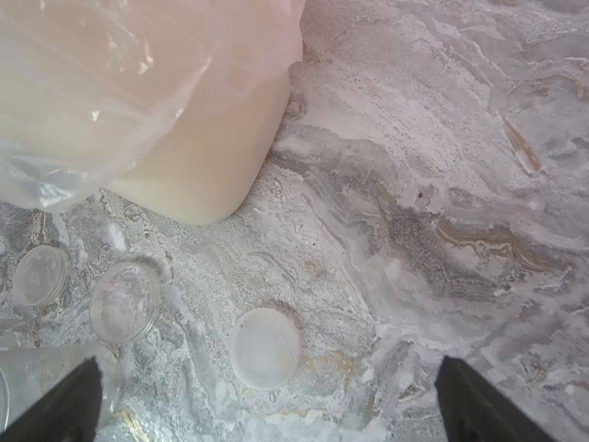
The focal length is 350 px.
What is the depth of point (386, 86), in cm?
33.0
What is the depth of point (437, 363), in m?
0.245
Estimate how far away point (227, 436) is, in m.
0.261
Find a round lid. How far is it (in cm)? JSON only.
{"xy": [266, 349], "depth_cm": 27.5}
